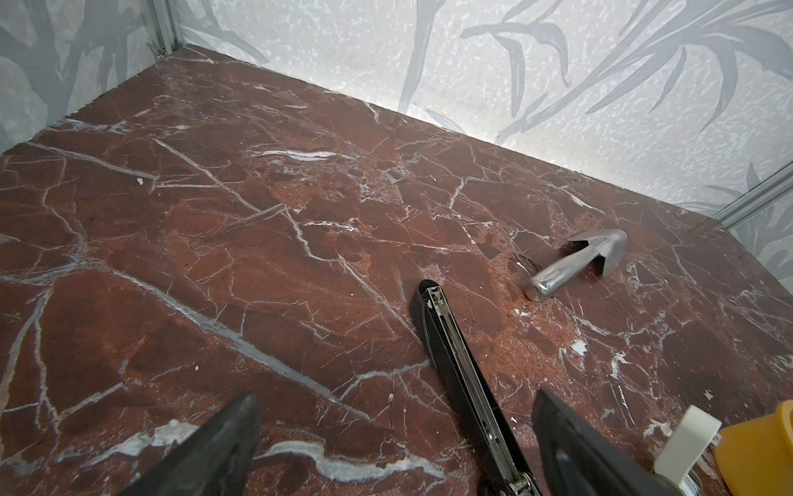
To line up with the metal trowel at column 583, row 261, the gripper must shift right.
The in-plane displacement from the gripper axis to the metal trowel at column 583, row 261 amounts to 228 millimeters right and 76 millimeters down.
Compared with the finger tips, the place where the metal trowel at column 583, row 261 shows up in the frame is higher.
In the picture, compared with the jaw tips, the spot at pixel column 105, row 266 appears higher.
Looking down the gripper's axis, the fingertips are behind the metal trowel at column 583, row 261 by 225 millimeters.
